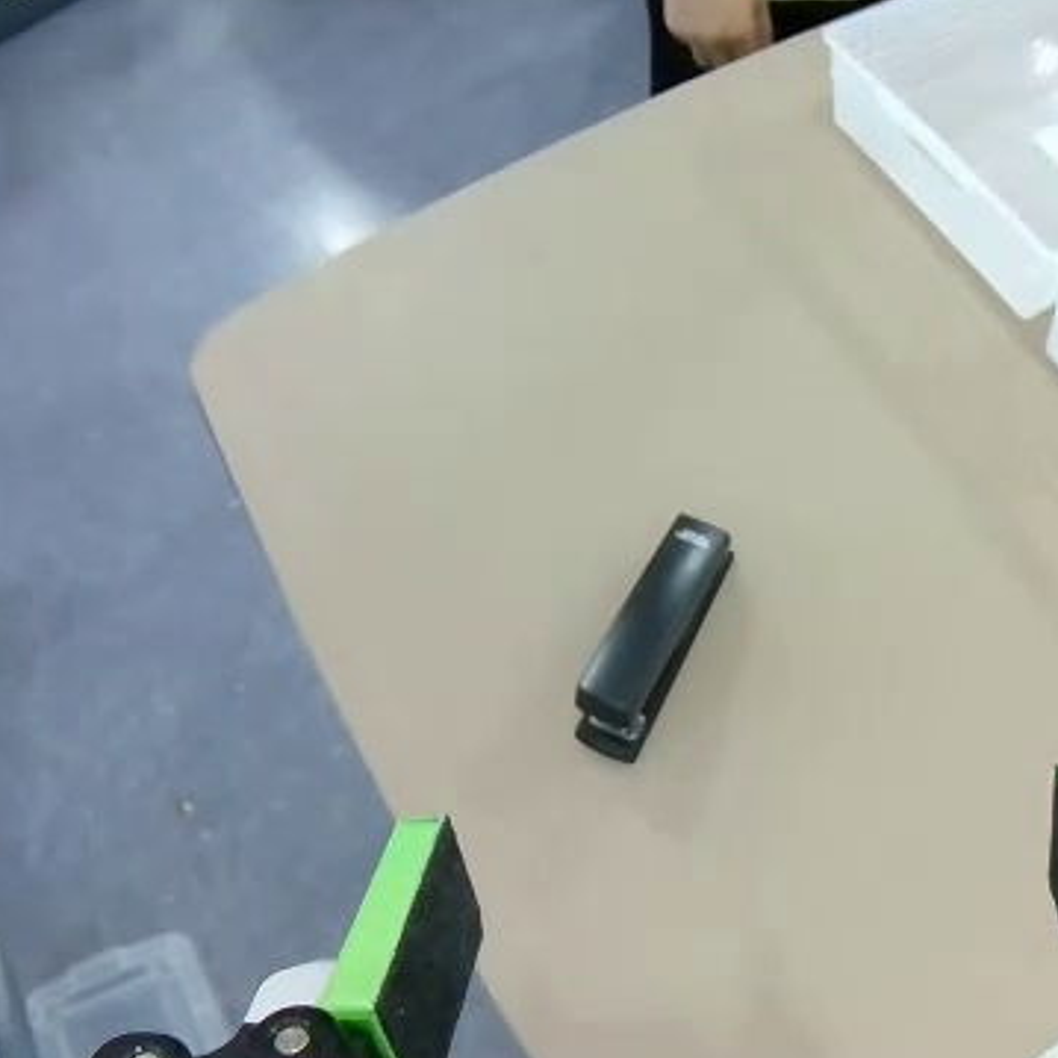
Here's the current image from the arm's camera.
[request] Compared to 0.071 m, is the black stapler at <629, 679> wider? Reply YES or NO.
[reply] NO
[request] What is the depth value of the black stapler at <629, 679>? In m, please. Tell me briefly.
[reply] The black stapler at <629, 679> is at a depth of 0.471 m.
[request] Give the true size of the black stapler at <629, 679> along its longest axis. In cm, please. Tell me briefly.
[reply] The estimate for the length of the black stapler at <629, 679> is 11.9 cm.
